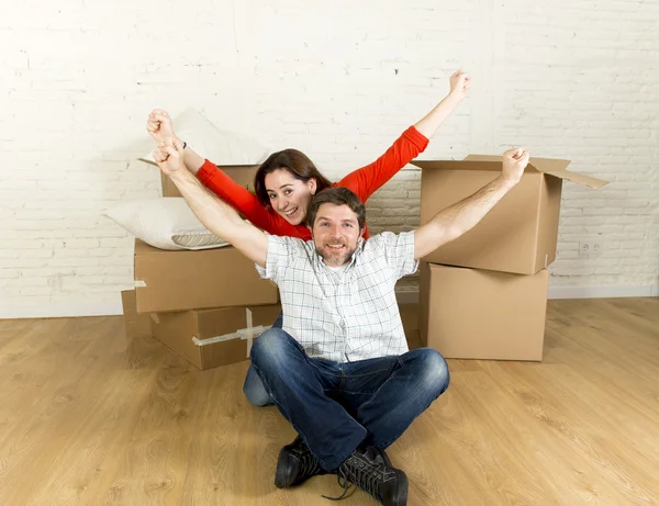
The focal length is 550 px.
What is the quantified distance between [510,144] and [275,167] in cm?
187

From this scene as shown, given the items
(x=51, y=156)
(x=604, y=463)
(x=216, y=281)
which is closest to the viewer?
(x=604, y=463)

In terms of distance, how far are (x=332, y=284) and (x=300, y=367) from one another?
0.24 m

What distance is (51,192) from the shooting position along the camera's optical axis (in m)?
2.90

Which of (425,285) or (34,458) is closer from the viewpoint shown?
(34,458)

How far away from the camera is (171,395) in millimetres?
2014

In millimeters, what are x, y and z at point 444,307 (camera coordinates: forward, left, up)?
(2332, -486, -233)

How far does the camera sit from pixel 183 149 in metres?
1.63

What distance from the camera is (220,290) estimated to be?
226cm

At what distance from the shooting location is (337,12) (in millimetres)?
2910

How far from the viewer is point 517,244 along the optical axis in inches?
84.9

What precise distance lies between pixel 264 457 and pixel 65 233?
1.96 metres

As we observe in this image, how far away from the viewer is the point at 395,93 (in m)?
3.02

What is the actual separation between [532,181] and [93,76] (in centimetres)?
219

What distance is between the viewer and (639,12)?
310cm

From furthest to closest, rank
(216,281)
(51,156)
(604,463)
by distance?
(51,156) → (216,281) → (604,463)

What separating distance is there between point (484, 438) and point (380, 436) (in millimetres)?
403

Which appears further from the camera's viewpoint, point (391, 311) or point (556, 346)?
point (556, 346)

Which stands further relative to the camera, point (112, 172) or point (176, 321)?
point (112, 172)

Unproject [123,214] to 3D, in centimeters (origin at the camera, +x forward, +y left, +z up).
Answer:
(232, 87, 16)

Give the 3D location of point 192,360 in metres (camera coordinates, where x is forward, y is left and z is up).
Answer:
(2.31, 0.57, -0.45)

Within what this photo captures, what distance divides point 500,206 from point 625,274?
1739 mm

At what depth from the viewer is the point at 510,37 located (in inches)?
120
